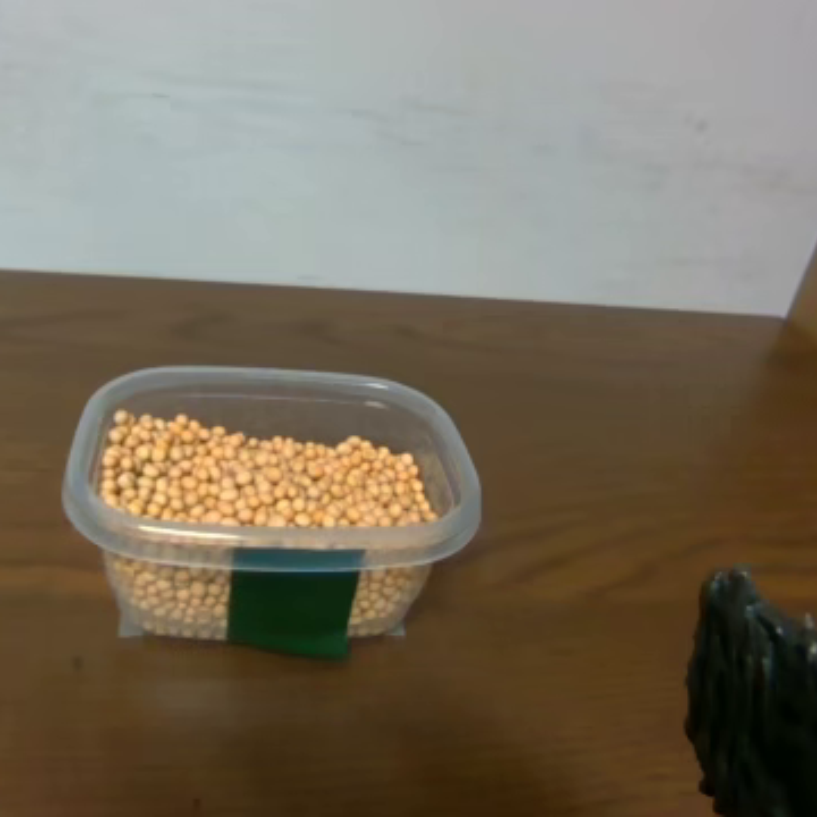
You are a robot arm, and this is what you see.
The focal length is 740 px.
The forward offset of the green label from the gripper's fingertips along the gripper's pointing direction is 146 mm.
